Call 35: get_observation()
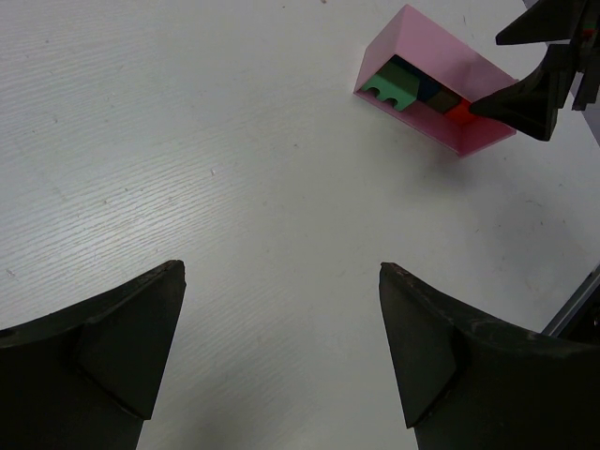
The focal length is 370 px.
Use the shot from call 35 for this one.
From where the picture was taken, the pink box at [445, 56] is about 14.7 inches away.
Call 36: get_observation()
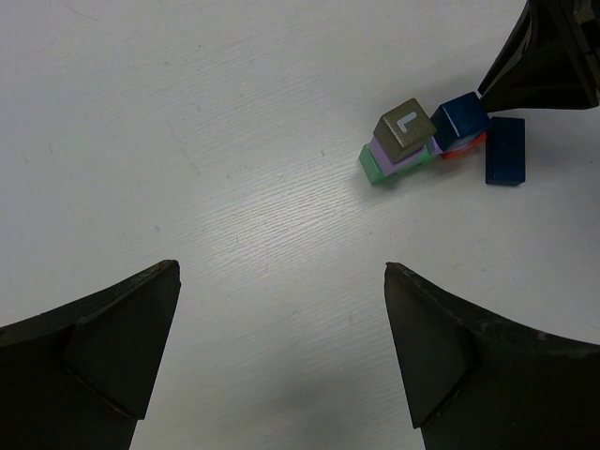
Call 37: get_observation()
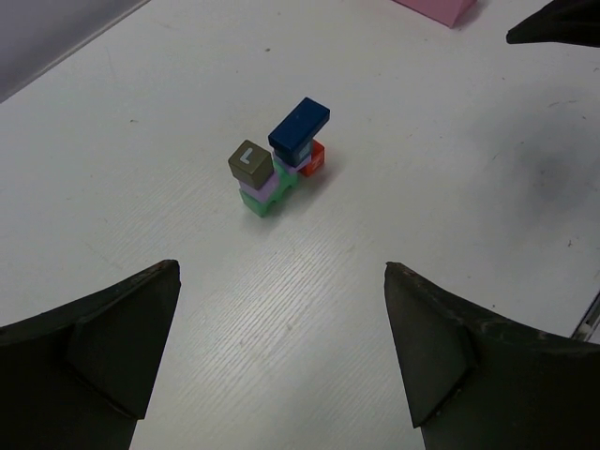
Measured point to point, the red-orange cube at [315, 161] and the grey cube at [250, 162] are 4.0 inches apart.
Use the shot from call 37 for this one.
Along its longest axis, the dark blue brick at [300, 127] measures 2.4 inches.
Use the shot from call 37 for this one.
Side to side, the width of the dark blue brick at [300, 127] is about 1.3 inches.
